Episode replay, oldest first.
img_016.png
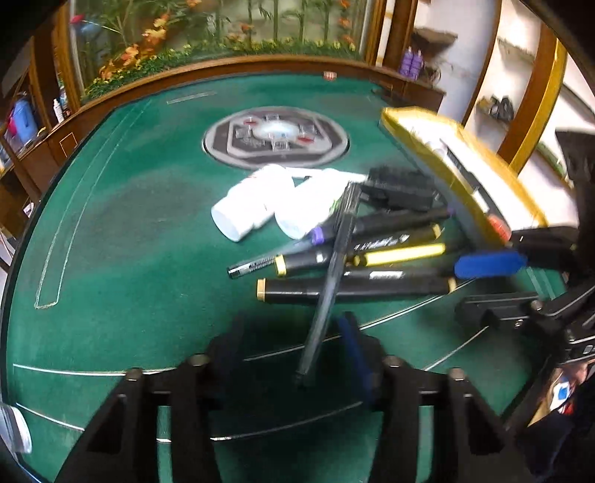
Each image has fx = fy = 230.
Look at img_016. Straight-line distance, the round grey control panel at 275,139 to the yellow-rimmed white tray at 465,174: 277 mm.
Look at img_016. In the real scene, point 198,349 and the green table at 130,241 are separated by 117 mm, point to point.
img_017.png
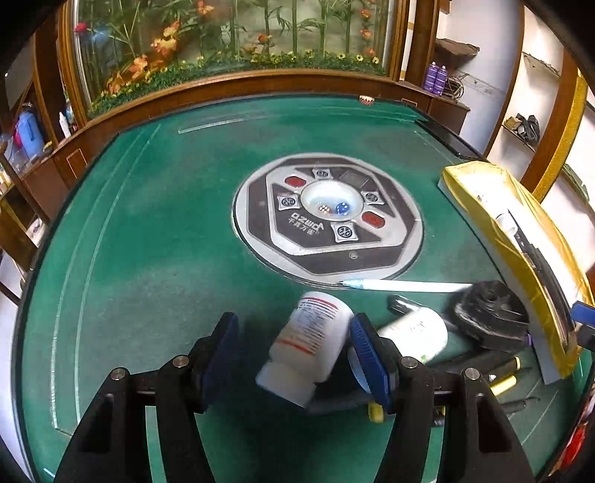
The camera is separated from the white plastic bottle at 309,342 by 108 mm.
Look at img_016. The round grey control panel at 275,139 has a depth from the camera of 260 mm.
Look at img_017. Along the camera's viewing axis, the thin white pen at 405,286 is 162 mm out.
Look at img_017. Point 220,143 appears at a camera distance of 300 mm.
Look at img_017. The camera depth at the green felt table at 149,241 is 188 mm.
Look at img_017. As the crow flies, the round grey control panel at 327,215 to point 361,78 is 1245 mm.
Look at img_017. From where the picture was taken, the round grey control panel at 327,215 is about 209 mm away.
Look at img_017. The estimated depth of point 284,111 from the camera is 387 mm.
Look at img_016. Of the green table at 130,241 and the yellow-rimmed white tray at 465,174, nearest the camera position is the green table.
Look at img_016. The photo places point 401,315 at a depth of 145 mm.
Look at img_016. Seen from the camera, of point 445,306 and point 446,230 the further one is point 446,230.
